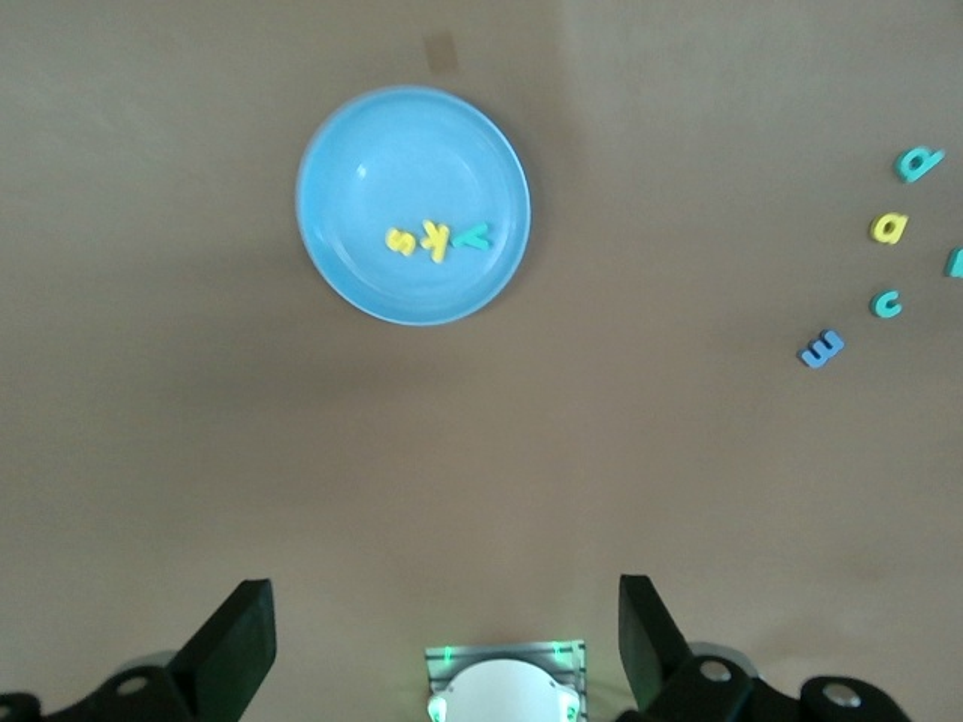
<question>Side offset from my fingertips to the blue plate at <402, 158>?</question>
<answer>left 6.3 cm</answer>
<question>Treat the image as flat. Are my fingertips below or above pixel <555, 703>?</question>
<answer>above</answer>
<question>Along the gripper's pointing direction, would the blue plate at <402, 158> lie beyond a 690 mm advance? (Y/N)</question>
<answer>N</answer>
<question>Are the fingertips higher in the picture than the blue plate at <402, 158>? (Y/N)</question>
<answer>N</answer>
